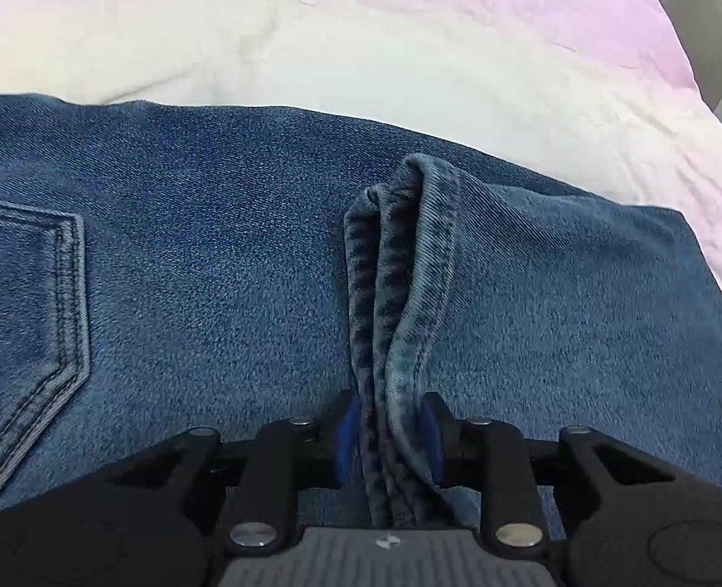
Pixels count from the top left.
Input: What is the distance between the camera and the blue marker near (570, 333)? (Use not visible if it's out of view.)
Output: not visible
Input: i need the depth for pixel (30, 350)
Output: 5.0 inches
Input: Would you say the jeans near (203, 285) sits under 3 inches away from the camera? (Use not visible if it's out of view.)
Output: nope
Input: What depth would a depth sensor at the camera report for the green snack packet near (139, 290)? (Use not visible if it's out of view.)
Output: not visible
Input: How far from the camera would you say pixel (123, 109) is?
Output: 7.2 inches
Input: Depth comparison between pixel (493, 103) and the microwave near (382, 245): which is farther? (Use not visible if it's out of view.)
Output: not visible
